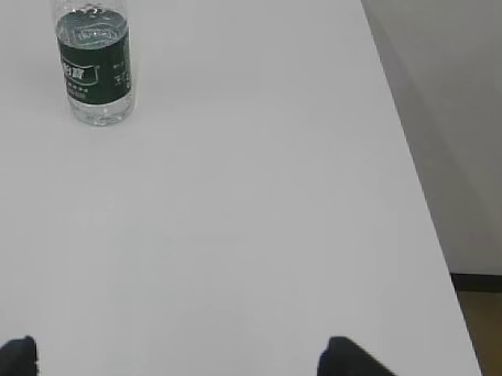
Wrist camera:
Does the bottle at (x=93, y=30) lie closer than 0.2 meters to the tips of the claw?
no
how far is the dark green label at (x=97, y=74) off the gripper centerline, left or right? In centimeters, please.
left: 5.5 centimeters
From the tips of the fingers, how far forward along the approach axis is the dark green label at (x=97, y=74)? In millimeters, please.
358 millimeters
